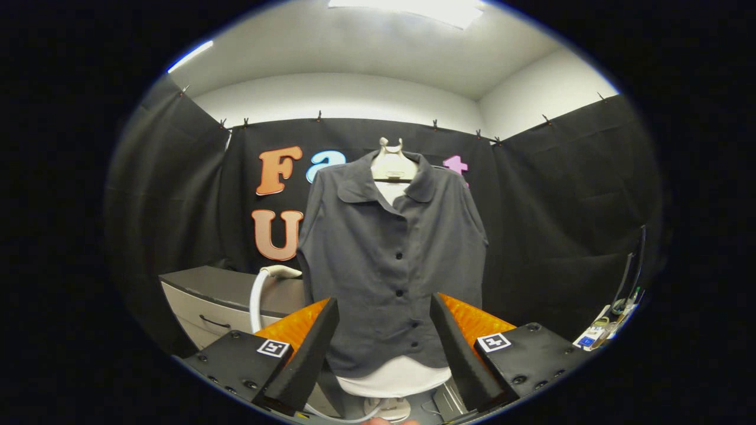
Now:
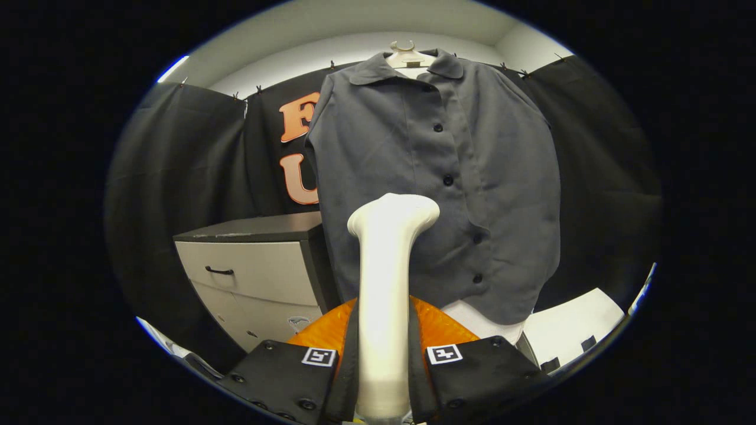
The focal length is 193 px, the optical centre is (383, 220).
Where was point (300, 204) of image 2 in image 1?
[267, 258]
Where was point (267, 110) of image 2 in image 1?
[248, 149]
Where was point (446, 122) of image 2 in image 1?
[406, 250]
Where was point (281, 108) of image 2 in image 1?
[261, 155]
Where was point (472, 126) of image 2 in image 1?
[424, 253]
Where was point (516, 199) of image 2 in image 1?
hidden
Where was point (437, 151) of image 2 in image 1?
[395, 275]
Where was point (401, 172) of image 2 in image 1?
[368, 286]
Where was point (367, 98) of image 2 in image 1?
[350, 218]
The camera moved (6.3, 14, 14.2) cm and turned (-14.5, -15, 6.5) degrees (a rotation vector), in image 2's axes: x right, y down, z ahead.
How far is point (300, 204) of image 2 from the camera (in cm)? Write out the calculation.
Match in image 1: (267, 258)
Lens distortion: too large to triangulate
Estimated depth ≈ 98.3 cm
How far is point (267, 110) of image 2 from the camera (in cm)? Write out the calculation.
Match in image 1: (248, 149)
Lens distortion: too large to triangulate
Estimated depth ≈ 88.2 cm
